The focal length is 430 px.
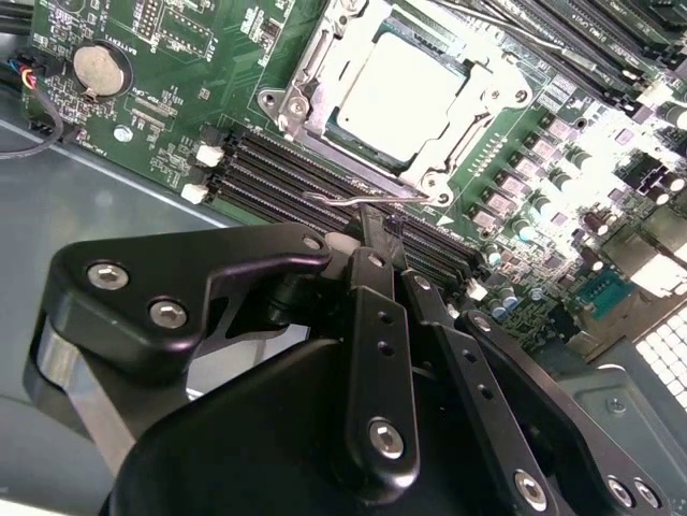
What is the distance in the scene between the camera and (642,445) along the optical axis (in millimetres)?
175

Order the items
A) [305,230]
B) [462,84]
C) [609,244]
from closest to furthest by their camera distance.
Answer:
[305,230], [462,84], [609,244]

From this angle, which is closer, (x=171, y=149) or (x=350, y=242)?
(x=350, y=242)

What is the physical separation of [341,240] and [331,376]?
61mm

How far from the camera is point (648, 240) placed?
20.4 cm

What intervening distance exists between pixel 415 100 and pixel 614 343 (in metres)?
0.16

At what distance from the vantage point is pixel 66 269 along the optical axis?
6.9 cm

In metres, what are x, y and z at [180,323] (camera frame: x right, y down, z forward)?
(-0.027, 0.011, 0.071)

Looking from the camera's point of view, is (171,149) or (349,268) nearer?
(349,268)

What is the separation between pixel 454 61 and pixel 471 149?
0.133ft

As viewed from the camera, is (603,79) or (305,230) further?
(603,79)

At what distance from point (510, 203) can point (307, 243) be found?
0.429 ft

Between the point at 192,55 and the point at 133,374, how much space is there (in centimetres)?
15.0

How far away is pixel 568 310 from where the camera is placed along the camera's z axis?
239 millimetres

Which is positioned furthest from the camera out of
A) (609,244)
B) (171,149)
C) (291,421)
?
(609,244)

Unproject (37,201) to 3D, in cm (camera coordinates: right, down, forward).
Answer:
(-12.8, -2.3, 17.6)

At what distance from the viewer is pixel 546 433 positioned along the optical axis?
9.4cm

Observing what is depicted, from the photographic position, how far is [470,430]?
75 mm

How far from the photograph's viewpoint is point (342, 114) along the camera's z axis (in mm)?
179

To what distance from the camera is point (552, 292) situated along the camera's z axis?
0.788 ft

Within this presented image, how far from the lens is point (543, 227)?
0.22 metres

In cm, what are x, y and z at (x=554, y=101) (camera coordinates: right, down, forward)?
(9.2, -6.7, 18.3)

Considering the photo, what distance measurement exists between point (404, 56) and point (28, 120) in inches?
6.51
